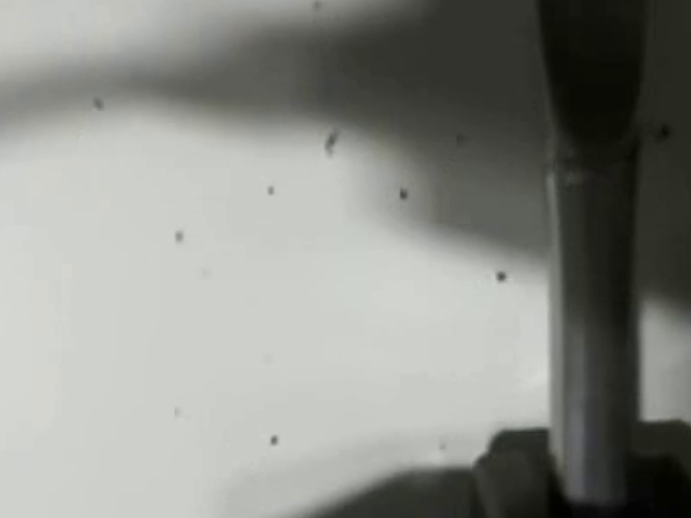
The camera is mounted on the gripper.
What's farther from the viewpoint: the spot at (519, 495) or the spot at (281, 94)?
A) the spot at (519, 495)
B) the spot at (281, 94)
B

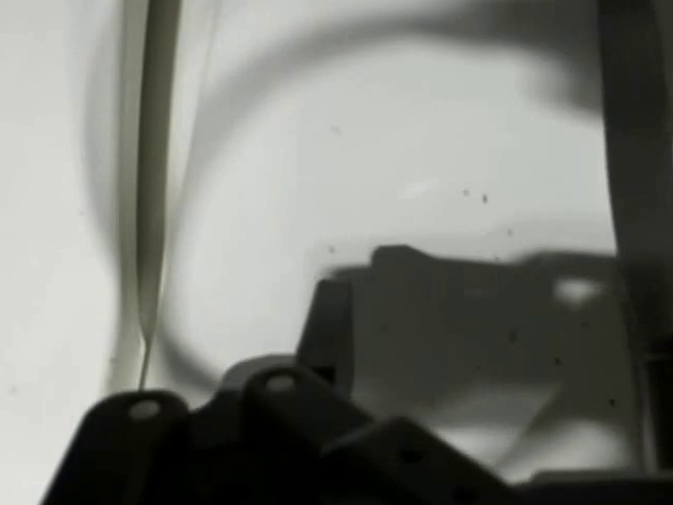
What's farther from the viewpoint: the silver knife at pixel (637, 122) or the washing machine at pixel (5, 143)?
A) the washing machine
B) the silver knife
A

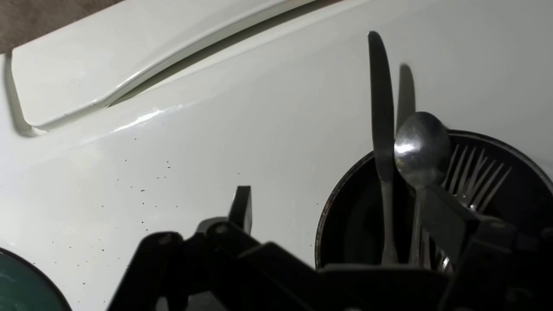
What's farther from the viewpoint: the spoon at pixel (421, 144) or the spot at (344, 130)?
A) the spoon at pixel (421, 144)
B) the spot at (344, 130)
B

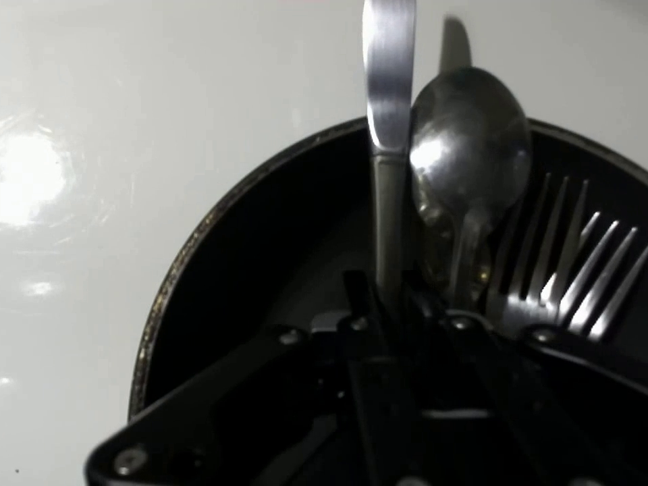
What's farther from the viewpoint: the spoon at pixel (470, 134) or the spot at (447, 21)?
A) the spot at (447, 21)
B) the spoon at pixel (470, 134)
A

